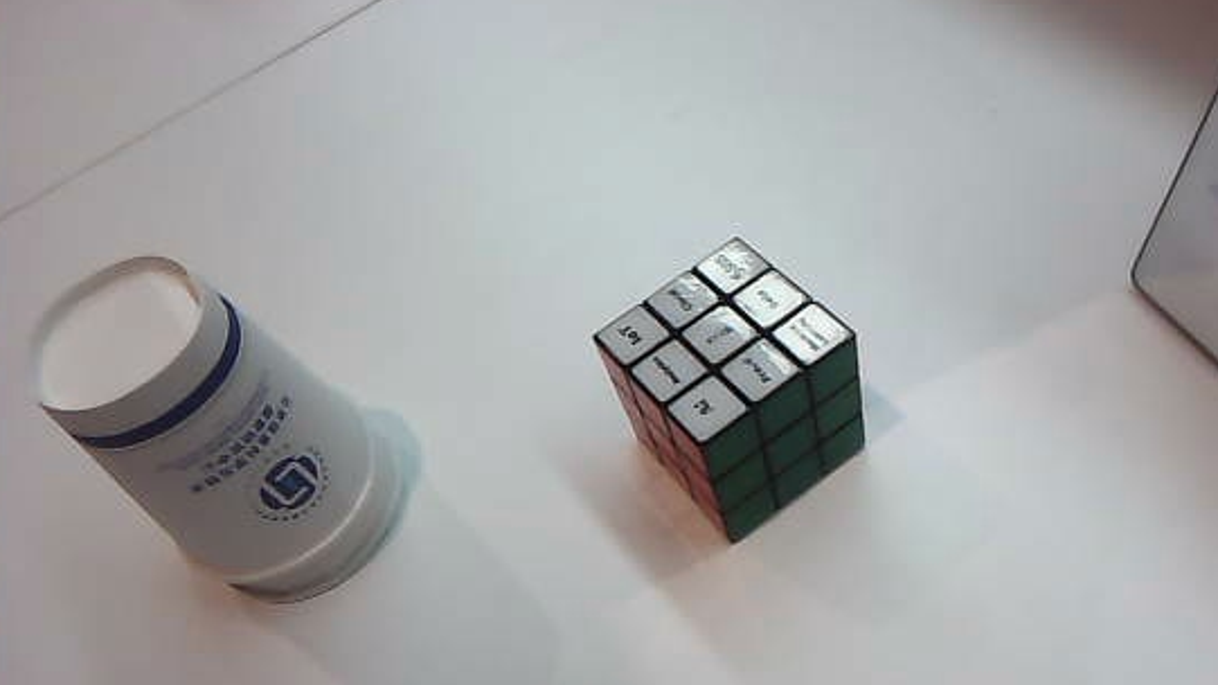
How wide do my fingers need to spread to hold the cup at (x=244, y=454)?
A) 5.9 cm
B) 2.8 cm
A
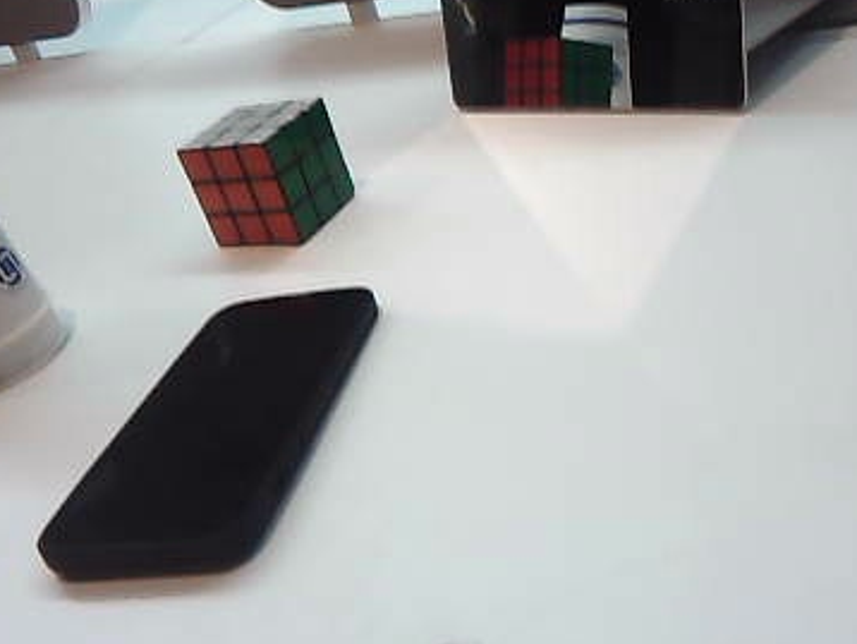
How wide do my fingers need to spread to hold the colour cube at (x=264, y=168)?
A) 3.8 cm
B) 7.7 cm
B
